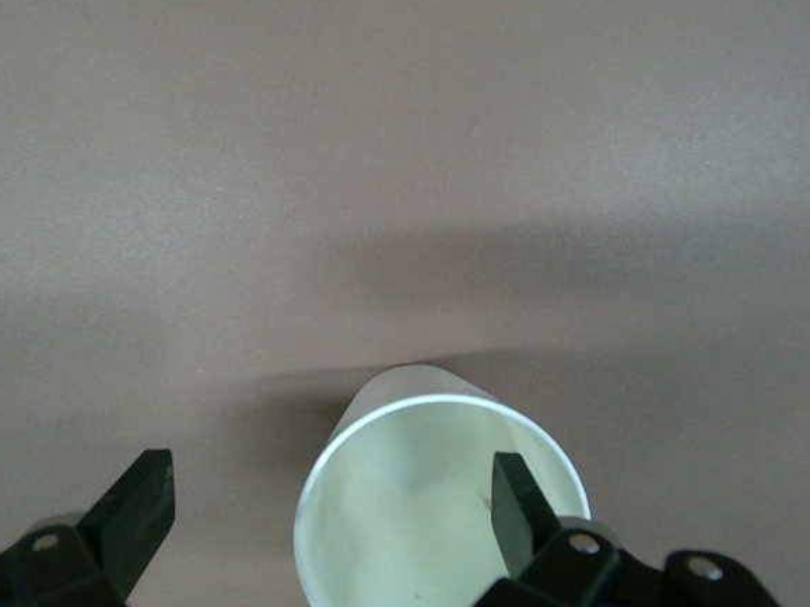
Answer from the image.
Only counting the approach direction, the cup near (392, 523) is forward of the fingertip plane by 34 mm.
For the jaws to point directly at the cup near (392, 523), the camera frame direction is down.
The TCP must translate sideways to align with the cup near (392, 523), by 20 mm right.
